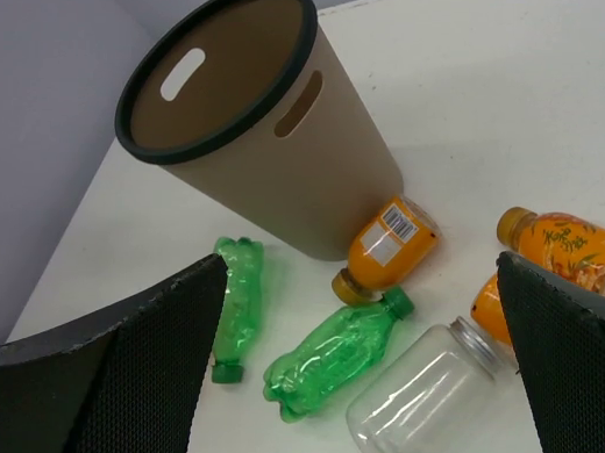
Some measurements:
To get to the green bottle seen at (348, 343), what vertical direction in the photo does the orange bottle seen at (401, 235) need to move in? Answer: down
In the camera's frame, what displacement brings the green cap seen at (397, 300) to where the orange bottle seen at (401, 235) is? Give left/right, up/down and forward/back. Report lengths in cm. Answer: right 0.4, then up 6.1, then back 0.2
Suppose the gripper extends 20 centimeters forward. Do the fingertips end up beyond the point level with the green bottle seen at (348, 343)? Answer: Yes
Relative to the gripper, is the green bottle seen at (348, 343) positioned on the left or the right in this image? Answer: left
